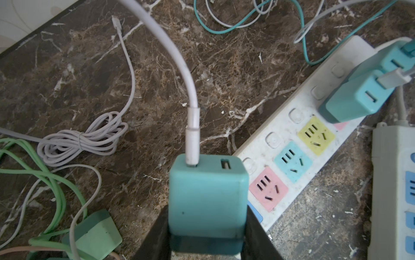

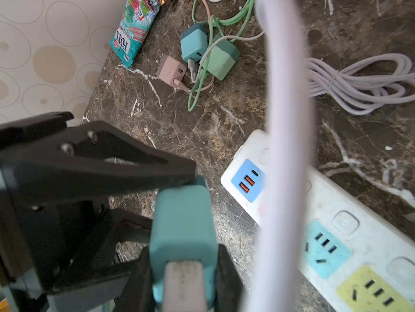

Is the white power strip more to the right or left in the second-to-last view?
right
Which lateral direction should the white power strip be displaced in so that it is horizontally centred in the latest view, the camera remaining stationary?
left
